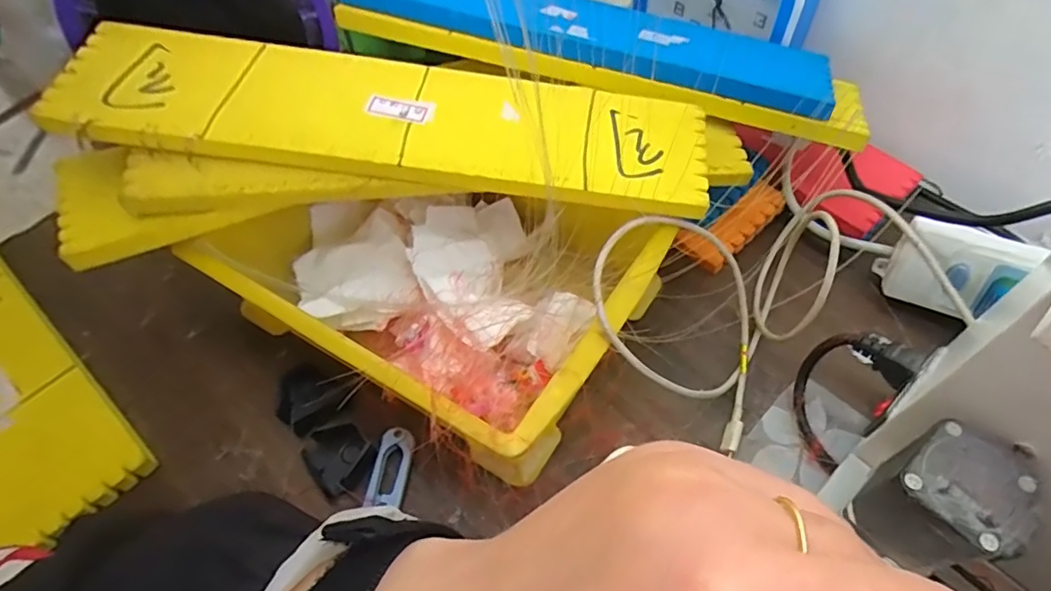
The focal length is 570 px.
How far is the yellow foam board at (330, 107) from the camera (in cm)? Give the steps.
Endpoints: (54, 77), (703, 158)
True size ≈ 37.0 cm
Size in the image = √((703 - 54)² + (158 - 77)²) = 654 px
Depth = focal length × true size / size in the image = 570 × 37.0 / 654 = 32.2 cm
